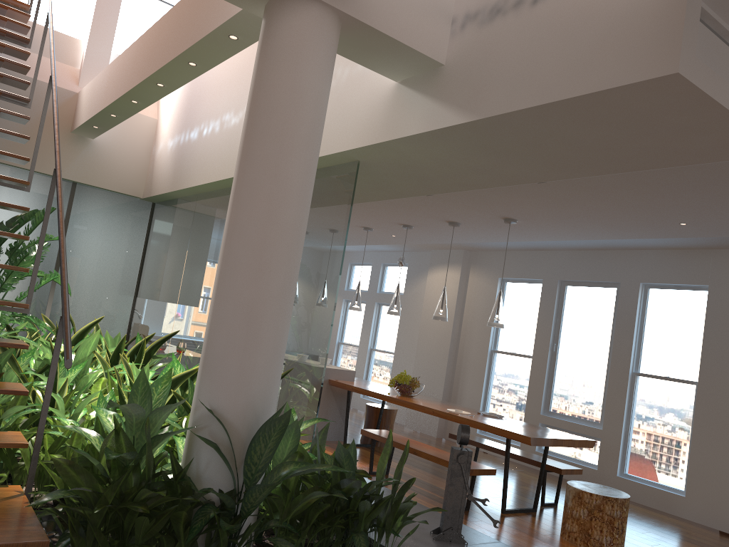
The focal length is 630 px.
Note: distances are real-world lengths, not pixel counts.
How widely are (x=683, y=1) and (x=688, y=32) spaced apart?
99 millimetres

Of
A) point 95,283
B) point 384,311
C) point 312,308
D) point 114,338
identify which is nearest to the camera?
point 312,308

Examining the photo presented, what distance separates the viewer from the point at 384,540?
2.92 m

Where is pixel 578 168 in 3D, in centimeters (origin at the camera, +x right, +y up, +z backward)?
(105, 52, -311)

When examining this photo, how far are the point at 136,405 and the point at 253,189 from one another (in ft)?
2.95

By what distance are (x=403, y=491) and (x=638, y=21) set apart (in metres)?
2.07

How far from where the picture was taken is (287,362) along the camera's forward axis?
3.82m

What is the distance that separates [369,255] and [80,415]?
8.08m

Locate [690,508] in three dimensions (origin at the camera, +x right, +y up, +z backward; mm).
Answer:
(3194, -2300, -6191)

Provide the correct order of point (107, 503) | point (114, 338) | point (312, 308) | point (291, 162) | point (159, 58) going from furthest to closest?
1. point (114, 338)
2. point (159, 58)
3. point (312, 308)
4. point (291, 162)
5. point (107, 503)

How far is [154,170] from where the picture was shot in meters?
6.19

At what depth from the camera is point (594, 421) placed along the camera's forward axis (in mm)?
7257

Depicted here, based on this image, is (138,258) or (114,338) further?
(138,258)

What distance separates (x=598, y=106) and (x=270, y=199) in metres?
1.28

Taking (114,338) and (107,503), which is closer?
(107,503)

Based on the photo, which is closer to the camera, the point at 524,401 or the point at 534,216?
the point at 534,216

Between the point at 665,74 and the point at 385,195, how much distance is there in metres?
2.53

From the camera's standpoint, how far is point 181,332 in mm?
5257

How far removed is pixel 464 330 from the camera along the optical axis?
9016mm

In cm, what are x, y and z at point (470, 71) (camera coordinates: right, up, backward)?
(46, 88, -276)

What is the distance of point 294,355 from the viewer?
378 cm

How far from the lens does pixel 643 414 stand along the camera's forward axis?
681cm

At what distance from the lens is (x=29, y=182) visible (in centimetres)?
362
